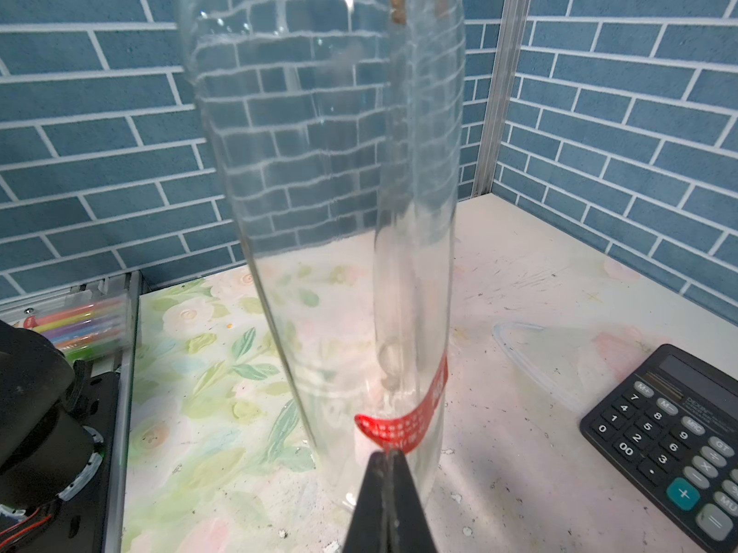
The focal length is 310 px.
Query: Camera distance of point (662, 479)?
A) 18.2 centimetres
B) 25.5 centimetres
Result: B
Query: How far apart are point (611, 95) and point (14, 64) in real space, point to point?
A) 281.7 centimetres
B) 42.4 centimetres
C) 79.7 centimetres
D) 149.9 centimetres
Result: C
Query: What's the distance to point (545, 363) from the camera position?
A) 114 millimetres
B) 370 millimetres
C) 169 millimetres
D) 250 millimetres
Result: B
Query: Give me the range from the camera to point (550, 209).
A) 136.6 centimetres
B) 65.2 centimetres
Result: B
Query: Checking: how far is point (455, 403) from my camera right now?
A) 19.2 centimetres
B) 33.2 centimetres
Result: B
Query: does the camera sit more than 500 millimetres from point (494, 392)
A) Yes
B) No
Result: B
